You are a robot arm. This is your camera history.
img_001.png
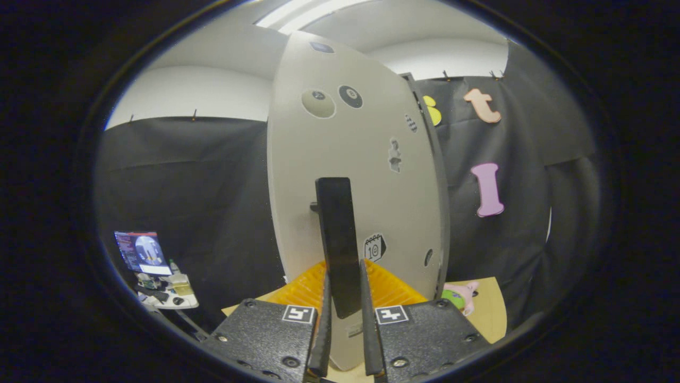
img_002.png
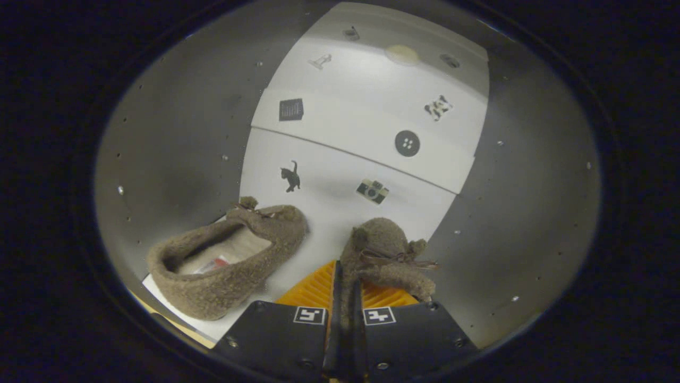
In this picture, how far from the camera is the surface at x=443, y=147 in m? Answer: 0.198 metres.
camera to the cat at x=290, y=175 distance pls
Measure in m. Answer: 0.229 metres.
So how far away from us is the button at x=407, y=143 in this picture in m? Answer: 0.200 metres.
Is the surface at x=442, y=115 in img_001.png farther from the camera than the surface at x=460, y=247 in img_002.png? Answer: Yep.
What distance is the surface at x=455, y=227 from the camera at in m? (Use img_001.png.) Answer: 0.750 metres.
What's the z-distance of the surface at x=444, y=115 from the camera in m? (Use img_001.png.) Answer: 0.728 metres.
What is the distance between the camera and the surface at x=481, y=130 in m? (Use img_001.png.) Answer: 0.611 metres.
